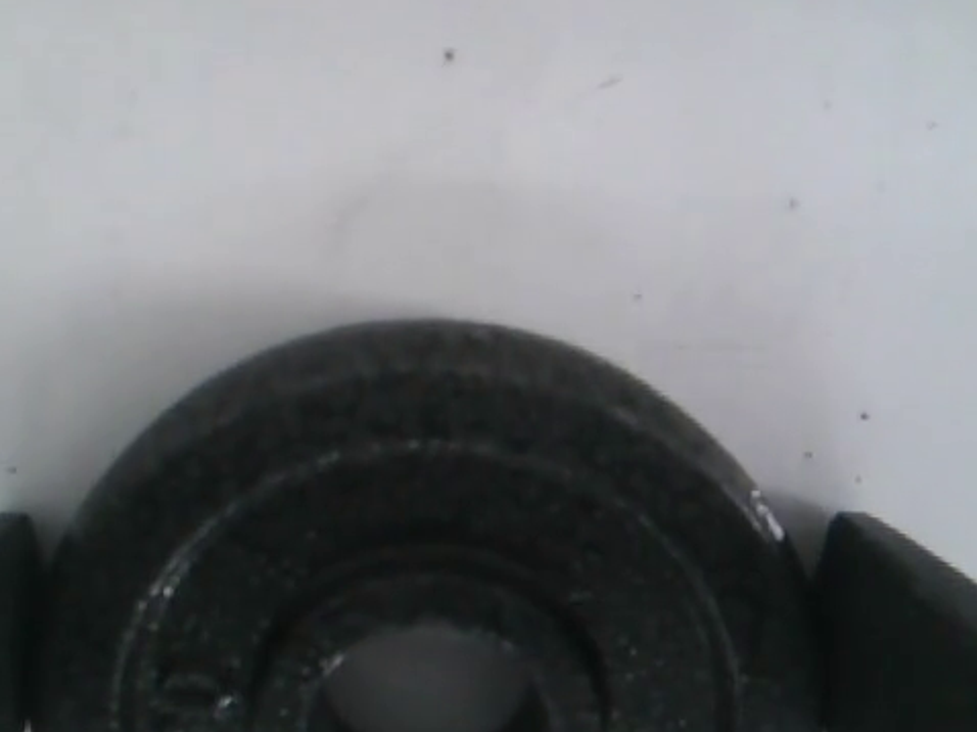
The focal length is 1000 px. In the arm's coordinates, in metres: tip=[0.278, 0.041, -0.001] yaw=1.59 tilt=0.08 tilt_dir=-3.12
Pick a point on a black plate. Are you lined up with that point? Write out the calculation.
Black plate: at (424, 485)
Going straight down, the gripper lands at: (433, 580)
Error right in the picture ≈ -0.002 m
Error up in the picture ≈ 0.019 m
Picture right, in the arm's axes = (cos(yaw), sin(yaw)) = (cos(1.59), sin(1.59)) = (-0.019, 1.000)
Picture up, in the arm's axes = (-sin(yaw), cos(yaw)) = (-1.000, -0.019)
Move = error right × picture right + error up × picture up = -0.002 × (-0.019, 1.000) + 0.019 × (-1.000, -0.019) = (-0.019, -0.002) m
Goal = tip + move = (0.278, 0.041) + (-0.019, -0.002) = (0.259, 0.039) m
Length of the move = √((-0.019)² + (-0.002)²) = 0.019 m
Lined up (within 0.02 m)? 0.019 < 0.02, so yes
